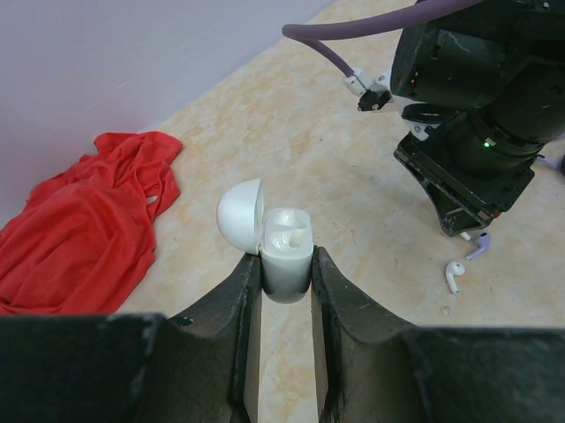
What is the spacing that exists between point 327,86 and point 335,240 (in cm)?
28.0

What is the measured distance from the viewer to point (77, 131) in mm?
559

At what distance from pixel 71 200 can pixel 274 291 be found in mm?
401

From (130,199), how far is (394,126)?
1.265 feet

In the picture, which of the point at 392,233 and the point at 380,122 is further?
the point at 380,122

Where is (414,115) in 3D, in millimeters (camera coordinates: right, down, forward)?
(101, -77, 272)

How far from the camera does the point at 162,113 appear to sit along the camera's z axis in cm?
62.2

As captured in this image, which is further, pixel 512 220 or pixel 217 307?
pixel 512 220

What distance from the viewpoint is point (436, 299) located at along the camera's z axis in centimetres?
33.4

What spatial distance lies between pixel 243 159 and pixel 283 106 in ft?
0.39

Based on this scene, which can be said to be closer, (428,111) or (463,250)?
(428,111)

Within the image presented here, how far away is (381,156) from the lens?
44.6cm

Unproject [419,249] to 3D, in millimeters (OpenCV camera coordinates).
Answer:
(141, 40, 365)

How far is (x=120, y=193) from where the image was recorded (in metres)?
0.49

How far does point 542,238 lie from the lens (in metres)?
0.34

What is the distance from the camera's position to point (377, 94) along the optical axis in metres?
0.30

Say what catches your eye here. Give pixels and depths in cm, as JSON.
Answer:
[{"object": "white charging case", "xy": [287, 256], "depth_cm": 12.6}]

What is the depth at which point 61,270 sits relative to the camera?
0.42 metres
